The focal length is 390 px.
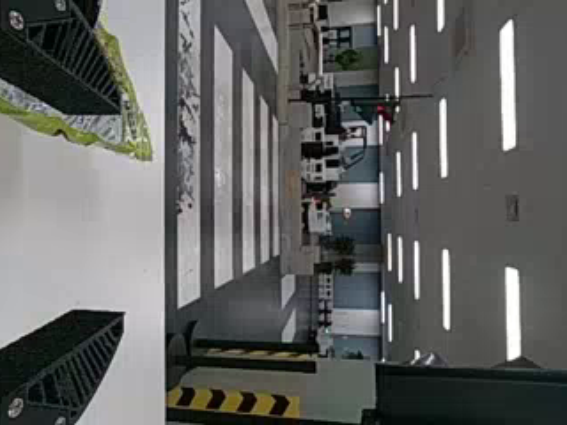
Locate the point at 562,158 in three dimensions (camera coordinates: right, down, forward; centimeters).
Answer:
(210.7, -41.1, 301.0)

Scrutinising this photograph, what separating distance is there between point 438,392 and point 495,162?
352.3 centimetres

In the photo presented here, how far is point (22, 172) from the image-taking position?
34.4cm

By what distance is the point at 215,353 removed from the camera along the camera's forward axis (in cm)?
287.3

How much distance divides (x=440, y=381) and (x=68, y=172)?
4.933ft

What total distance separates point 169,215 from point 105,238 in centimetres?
193.1

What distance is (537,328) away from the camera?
11.078ft

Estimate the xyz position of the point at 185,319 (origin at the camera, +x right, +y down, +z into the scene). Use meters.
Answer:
(-0.670, 0.726, 2.575)

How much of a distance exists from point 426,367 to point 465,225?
13.899 feet

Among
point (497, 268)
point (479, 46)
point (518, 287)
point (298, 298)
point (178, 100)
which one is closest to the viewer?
point (178, 100)

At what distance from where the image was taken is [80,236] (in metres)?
0.42

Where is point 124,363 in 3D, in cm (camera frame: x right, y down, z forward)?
(-21.4, 20.4, 50.6)

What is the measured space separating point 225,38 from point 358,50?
38.488ft

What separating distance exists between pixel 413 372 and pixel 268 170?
4.27 metres

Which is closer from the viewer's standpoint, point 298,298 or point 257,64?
point 257,64

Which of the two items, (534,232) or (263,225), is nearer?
(534,232)

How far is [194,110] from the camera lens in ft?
9.00

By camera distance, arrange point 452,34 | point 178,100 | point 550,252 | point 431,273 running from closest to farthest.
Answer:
1. point 178,100
2. point 550,252
3. point 452,34
4. point 431,273

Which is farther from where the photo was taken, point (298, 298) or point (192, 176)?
point (298, 298)

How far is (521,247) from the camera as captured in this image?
3665 millimetres

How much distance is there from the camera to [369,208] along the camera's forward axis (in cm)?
1416.9

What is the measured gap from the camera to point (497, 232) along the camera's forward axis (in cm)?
421.4

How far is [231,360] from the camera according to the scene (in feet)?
7.36
